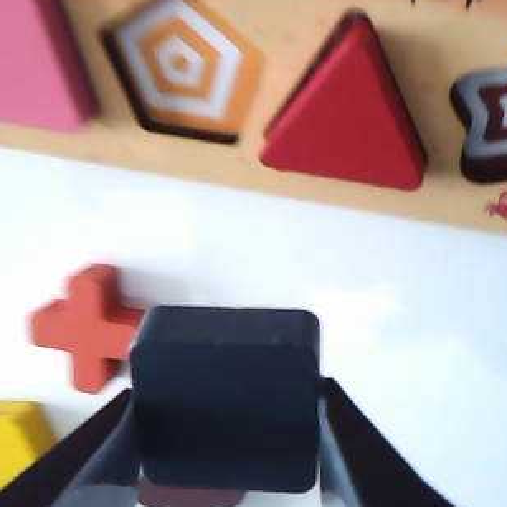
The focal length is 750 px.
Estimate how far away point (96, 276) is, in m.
0.201
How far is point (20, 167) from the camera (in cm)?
20.3
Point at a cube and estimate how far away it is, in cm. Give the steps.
Pixel: (227, 398)
Opposite edges: (133, 397), (319, 402)
Apparent size = sqrt((319 - 133)^2 + (402 - 397)^2) = 186 px
True size: about 3.0 cm
Depth = focal length * true size / apparent size = 750 * 3.0 / 186 = 12.1 cm
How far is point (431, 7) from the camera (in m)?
0.144
